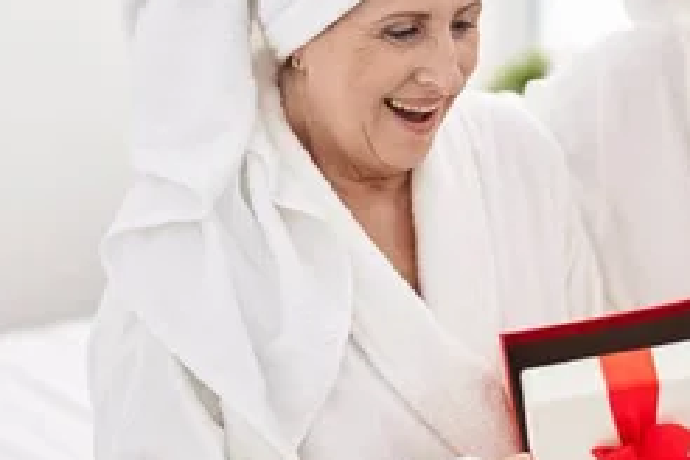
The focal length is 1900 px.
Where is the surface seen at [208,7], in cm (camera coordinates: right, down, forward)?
(-11, -19, 161)

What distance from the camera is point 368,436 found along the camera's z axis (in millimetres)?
1645

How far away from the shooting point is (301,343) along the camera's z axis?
5.26ft

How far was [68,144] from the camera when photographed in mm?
3553

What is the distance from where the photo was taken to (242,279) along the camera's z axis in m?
1.63

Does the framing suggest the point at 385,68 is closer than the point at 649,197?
Yes

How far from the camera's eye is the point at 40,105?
138 inches

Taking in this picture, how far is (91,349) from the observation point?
5.56ft

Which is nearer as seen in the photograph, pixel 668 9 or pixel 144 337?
pixel 144 337

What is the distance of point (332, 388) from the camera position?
5.36 feet

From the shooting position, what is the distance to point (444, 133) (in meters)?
1.76

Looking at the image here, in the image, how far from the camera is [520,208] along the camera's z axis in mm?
1765

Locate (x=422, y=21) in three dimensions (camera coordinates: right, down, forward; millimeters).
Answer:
(64, -175, 1592)

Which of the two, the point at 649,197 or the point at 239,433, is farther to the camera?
the point at 649,197

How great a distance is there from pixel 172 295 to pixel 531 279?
350 mm

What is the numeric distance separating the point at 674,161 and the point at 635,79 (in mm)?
95

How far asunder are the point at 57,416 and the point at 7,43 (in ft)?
3.89

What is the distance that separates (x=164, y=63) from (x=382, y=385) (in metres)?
0.33

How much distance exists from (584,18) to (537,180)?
1.92m

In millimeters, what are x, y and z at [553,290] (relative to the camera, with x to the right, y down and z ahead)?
(194, 56, 1763)

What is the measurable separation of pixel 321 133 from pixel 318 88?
0.06 m
